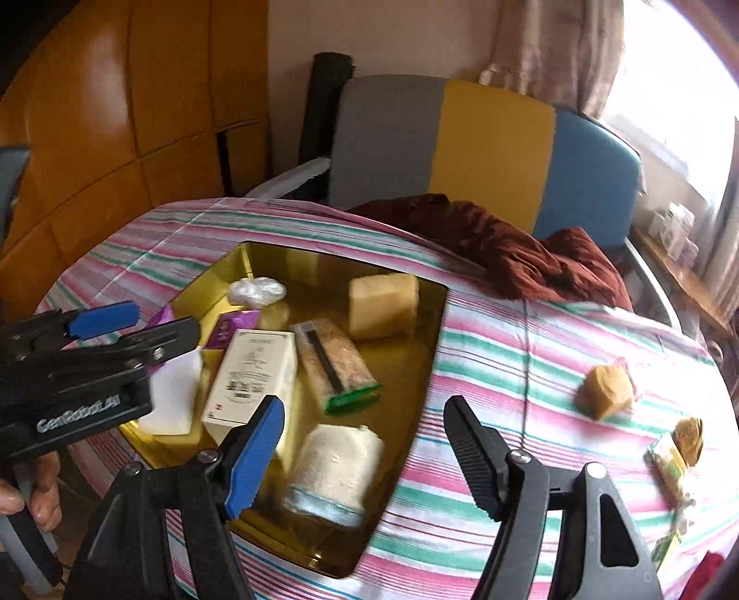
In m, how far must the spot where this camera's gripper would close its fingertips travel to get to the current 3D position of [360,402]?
0.13

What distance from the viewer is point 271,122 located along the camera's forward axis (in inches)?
45.30

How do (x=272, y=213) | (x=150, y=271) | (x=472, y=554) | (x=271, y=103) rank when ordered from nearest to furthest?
1. (x=472, y=554)
2. (x=150, y=271)
3. (x=272, y=213)
4. (x=271, y=103)

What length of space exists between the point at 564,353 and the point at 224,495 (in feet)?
1.26

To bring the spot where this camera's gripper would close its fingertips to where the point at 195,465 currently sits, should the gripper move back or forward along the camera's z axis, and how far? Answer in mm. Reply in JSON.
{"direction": "back", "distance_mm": 65}

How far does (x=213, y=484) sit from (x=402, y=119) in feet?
3.38

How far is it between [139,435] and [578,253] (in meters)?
0.85

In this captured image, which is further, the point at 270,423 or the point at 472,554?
the point at 472,554

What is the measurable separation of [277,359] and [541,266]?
0.38 metres

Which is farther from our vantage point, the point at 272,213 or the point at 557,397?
the point at 272,213

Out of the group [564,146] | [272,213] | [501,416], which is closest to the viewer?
[501,416]

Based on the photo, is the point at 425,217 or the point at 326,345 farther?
the point at 425,217

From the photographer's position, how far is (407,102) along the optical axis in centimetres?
73.5

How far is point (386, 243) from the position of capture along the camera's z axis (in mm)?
447

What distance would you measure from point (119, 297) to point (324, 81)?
106.1 cm

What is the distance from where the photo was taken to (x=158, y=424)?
19.5 centimetres

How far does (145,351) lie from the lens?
0.10 meters

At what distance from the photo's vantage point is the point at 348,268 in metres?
0.33

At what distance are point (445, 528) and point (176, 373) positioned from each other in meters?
0.28

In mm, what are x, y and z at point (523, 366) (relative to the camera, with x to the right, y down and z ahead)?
(183, 50, 284)

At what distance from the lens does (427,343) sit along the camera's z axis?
11.93 inches

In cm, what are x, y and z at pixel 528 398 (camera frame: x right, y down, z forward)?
(17.4, 8.0, 25.4)

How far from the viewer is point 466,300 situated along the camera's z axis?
1.169 feet

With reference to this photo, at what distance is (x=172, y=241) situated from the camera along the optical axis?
475mm

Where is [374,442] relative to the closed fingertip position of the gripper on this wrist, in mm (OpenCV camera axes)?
(7, 48, 57)

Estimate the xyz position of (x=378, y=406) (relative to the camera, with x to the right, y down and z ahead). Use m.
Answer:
(0.014, 0.077, 0.250)

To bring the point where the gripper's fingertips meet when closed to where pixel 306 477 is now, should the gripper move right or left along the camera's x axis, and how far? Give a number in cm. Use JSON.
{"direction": "left", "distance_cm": 3.7}
